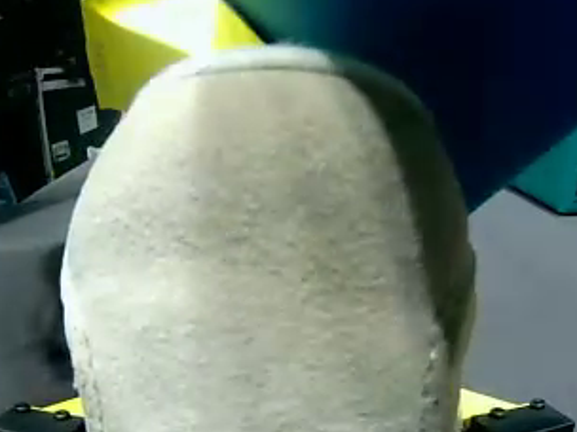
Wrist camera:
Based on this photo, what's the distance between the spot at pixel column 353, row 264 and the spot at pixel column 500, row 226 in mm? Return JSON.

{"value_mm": 318}

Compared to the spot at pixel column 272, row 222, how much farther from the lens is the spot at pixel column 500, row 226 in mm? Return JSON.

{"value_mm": 265}

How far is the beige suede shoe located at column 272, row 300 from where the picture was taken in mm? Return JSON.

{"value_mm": 52}

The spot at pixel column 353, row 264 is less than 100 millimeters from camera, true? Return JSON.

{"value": true}

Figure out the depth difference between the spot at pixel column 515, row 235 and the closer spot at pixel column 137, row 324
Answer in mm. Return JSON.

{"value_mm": 244}

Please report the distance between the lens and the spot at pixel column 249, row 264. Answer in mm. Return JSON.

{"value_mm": 53}

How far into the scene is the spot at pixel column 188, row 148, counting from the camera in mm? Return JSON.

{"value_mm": 54}

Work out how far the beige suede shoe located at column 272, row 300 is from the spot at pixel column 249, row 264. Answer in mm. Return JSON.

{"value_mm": 6}

